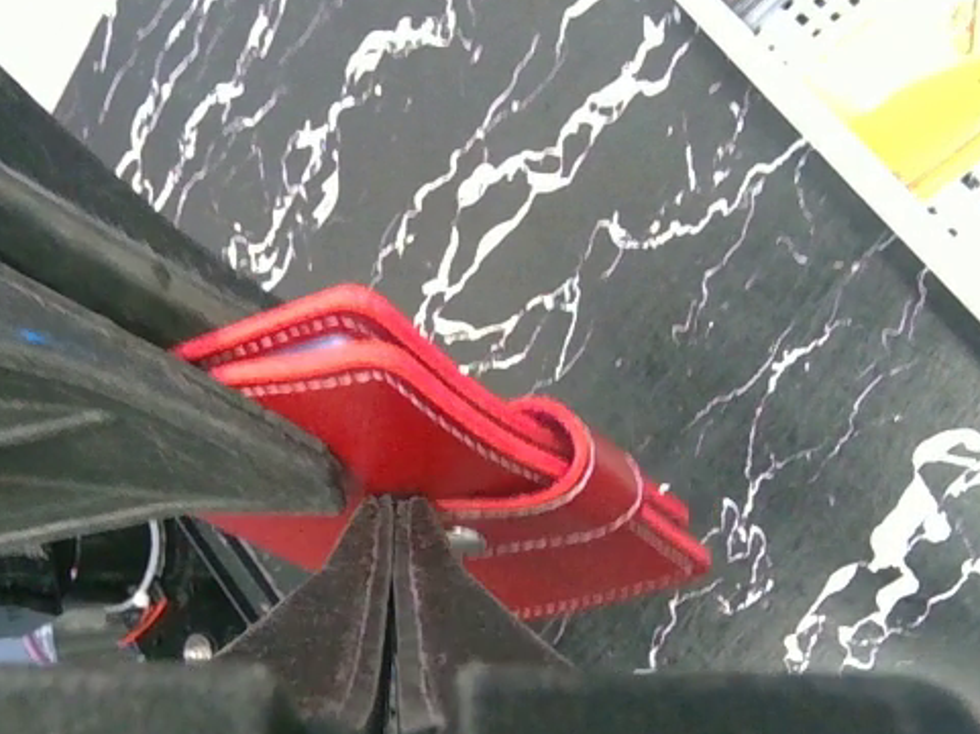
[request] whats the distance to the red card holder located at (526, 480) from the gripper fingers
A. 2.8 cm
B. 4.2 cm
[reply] A.
